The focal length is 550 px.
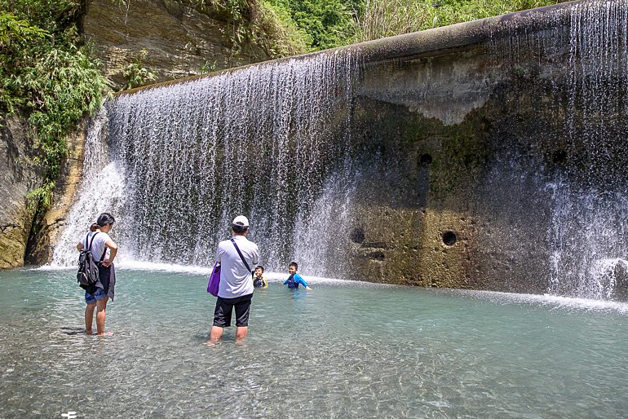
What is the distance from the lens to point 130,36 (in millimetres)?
14629

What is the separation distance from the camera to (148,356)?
14.4 ft

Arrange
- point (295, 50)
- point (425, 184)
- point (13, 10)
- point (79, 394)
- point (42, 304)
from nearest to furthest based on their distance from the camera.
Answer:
point (79, 394), point (42, 304), point (425, 184), point (13, 10), point (295, 50)

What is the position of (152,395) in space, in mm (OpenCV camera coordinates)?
(-985, 1143, 3523)

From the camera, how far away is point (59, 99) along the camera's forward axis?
12.2 m

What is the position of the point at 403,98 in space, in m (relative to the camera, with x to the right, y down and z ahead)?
(1.46, -1.82, 8.86)

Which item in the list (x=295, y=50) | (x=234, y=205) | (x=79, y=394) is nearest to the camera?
(x=79, y=394)

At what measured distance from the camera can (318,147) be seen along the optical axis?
9696mm

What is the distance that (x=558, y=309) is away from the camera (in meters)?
6.16

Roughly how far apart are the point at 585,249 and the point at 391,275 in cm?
279

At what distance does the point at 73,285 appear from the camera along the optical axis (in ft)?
27.2

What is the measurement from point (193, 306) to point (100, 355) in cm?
203

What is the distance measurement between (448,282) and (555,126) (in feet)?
8.81

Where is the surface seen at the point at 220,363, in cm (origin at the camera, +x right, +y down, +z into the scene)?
(-68, 113, 416)

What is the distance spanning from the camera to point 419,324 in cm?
547

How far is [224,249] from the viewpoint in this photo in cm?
478

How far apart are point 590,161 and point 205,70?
1099 centimetres

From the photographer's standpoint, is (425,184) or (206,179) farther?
(206,179)

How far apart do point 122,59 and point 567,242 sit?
38.9 feet

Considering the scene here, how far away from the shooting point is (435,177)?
842 centimetres

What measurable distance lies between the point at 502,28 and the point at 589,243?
3283 millimetres

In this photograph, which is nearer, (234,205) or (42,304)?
(42,304)

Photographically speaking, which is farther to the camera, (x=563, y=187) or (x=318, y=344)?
(x=563, y=187)
